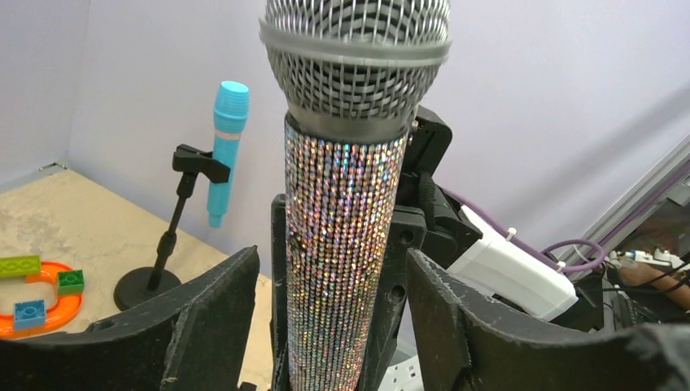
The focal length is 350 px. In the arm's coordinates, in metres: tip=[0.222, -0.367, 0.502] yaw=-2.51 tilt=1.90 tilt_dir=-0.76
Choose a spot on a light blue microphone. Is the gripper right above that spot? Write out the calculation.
Light blue microphone: pixel (231, 109)
Spot straight below the gripper: below the picture
Offset right in the picture ≈ -0.122 m
Offset up in the picture ≈ 0.335 m
Picture right, in the arm's axes = (cos(yaw), sin(yaw)) = (cos(-2.51), sin(-2.51)) = (-0.807, -0.590)
Picture up, in the arm's axes = (-sin(yaw), cos(yaw)) = (0.590, -0.807)
Move = offset right * picture right + offset up * picture up = -0.122 * (-0.807, -0.590) + 0.335 * (0.590, -0.807) = (0.296, -0.198) m
Goal = tip + move = (0.222, -0.367) + (0.296, -0.198) = (0.518, -0.565) m
Length of the move = sqrt(0.296^2 + (-0.198)^2) = 0.356 m
Lined up (within 0.02 m)? 0.356 >= 0.02, so no
